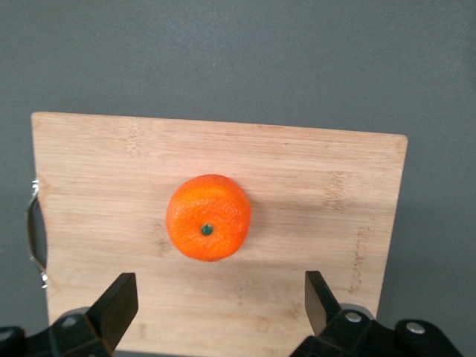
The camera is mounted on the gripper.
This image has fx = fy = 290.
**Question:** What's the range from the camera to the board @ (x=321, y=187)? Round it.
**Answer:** 26cm.

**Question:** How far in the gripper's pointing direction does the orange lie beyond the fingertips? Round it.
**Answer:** 5cm.

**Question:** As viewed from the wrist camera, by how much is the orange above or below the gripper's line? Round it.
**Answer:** 4cm up.

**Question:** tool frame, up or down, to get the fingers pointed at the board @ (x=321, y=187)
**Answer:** Up.

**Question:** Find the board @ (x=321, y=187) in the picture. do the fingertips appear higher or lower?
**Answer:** Lower.

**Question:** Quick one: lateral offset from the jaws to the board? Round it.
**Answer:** 8cm right.

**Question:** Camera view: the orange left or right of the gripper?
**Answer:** Left.

